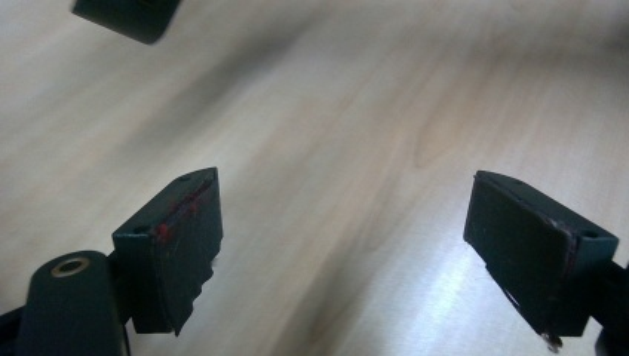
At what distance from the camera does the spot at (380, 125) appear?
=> 20.1 centimetres.
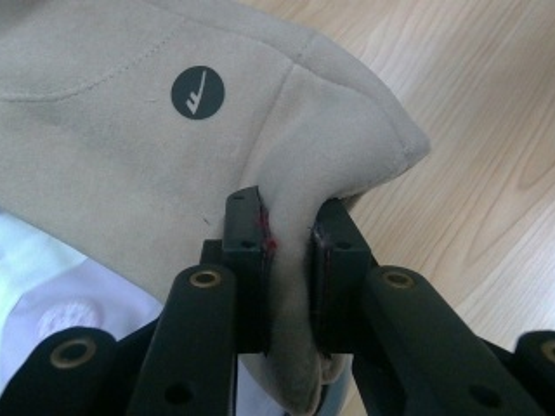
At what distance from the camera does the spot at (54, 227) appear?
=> 11.6 centimetres.
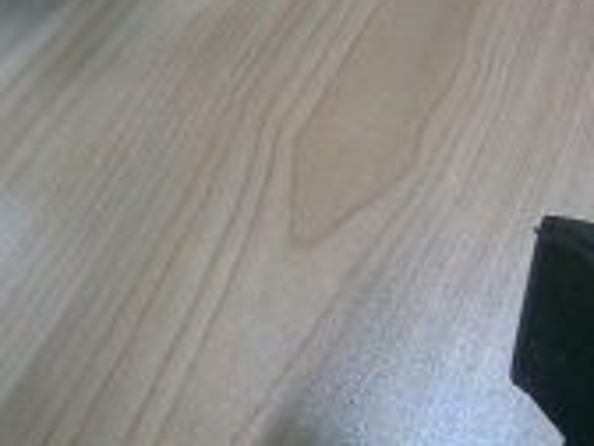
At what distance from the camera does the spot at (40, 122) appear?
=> 14.2 centimetres.
